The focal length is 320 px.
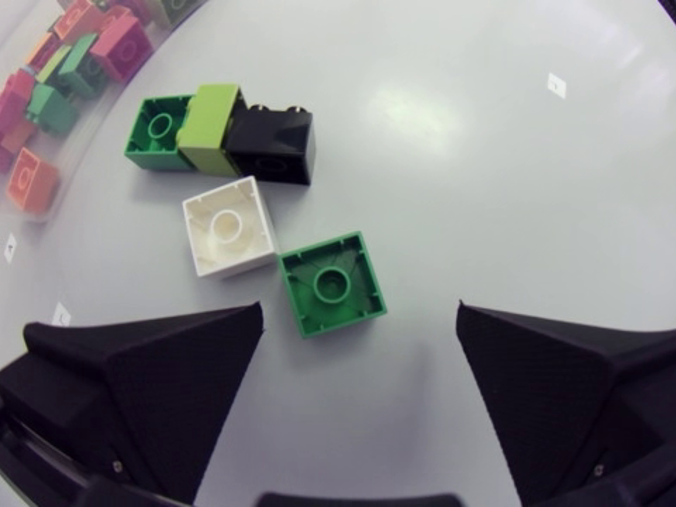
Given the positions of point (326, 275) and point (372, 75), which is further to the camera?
point (372, 75)

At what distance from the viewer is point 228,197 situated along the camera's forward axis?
0.386 feet

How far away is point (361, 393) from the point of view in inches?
5.07

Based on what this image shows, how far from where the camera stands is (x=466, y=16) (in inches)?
6.32

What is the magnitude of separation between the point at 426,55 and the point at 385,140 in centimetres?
6.6

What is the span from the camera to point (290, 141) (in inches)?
4.38

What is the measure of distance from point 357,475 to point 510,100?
0.704 ft

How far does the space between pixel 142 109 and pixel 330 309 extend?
0.424 ft

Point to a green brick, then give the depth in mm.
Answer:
(331,283), 117 mm

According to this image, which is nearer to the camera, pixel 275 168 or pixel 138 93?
pixel 275 168

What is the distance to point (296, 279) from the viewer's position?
0.120 meters

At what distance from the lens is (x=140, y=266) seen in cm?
13.5

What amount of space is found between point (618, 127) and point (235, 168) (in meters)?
0.255

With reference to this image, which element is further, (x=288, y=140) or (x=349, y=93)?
(x=349, y=93)

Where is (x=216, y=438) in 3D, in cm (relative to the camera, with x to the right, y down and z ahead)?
(-3.5, 5.3, 7.5)

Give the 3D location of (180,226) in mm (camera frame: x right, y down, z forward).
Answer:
(-75, -12, 138)

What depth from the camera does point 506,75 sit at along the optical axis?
0.502 ft

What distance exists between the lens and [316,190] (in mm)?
141
